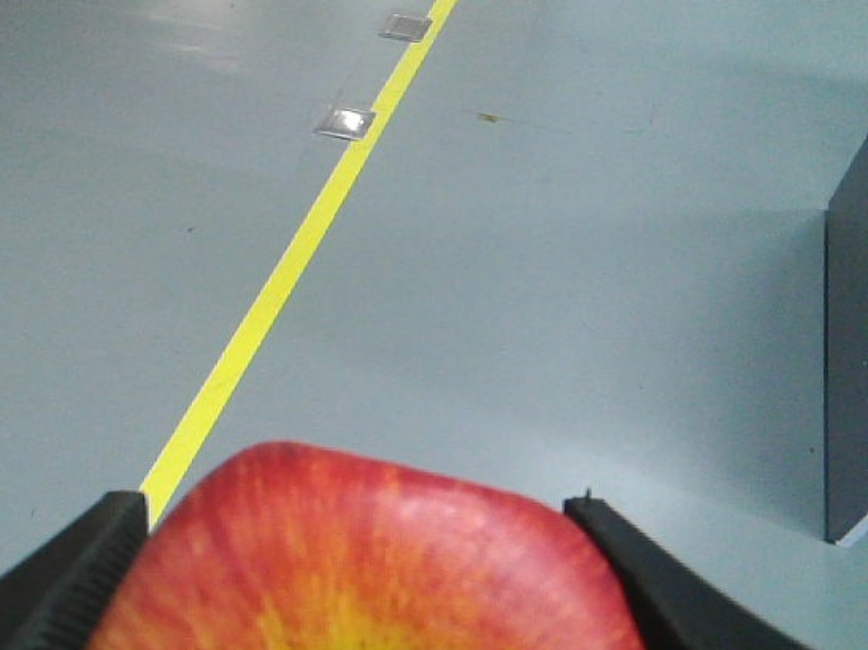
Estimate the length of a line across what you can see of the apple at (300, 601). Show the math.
Actual span ≈ 6.2 cm
Edge pixels: (113, 601), (624, 601)
Apparent span = 624 − 113 = 511 px
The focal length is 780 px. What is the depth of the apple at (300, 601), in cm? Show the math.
Distance from the camera = focal length × actual span ÷ apparent span = 780 × 6.2 ÷ 511 = 9.5 cm
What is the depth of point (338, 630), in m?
0.090
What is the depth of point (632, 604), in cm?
9.7
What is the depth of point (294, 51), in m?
2.100
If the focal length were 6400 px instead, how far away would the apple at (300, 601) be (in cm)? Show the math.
Distance from the camera = focal length × actual span ÷ apparent span = 6400 × 6.2 ÷ 511 = 77.7 cm
